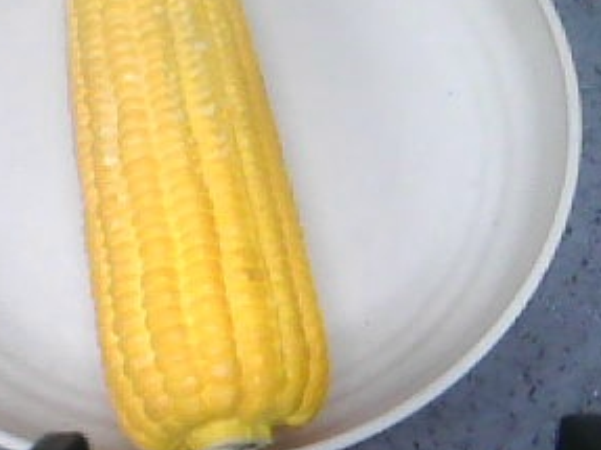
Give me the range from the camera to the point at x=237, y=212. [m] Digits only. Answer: 0.222
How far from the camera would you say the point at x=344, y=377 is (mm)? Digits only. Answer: 250
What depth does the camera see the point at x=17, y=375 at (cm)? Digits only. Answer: 24.9
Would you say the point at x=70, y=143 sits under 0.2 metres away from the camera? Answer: No
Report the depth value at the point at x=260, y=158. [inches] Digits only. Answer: 9.2
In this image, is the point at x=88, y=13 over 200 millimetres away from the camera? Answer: Yes
